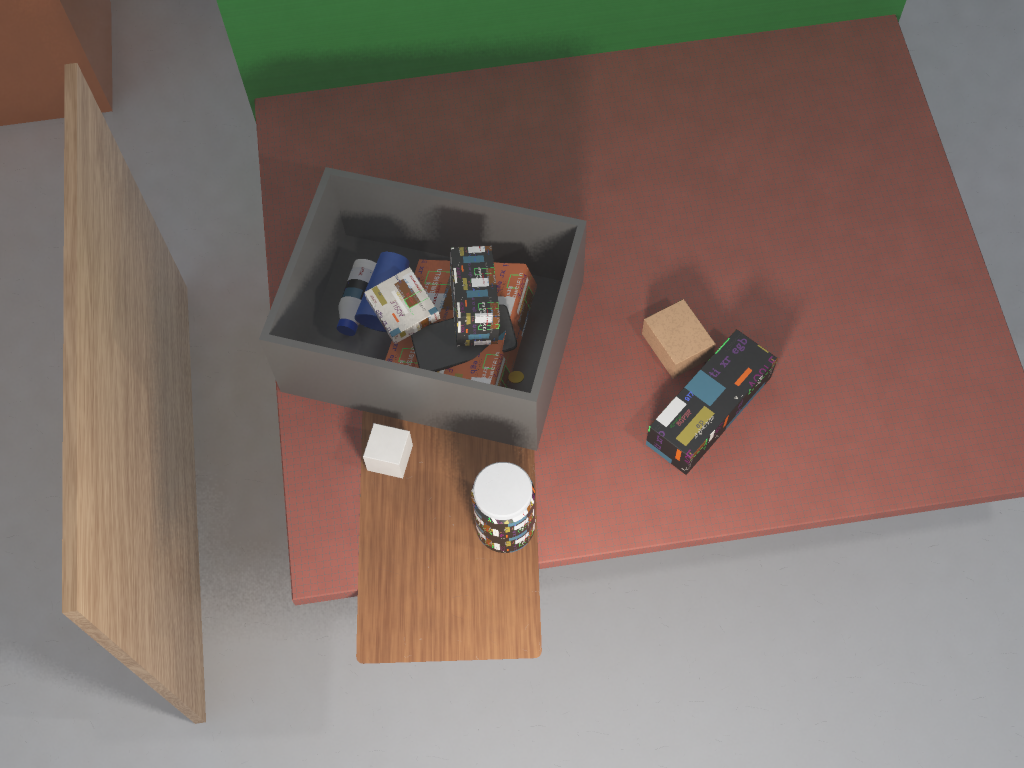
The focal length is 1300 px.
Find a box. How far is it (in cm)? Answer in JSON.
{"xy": [402, 305], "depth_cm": 187.5}
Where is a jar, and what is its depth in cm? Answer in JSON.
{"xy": [504, 507], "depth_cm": 172.1}
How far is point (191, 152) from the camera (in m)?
2.901
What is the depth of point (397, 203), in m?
1.956
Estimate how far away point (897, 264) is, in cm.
203.9
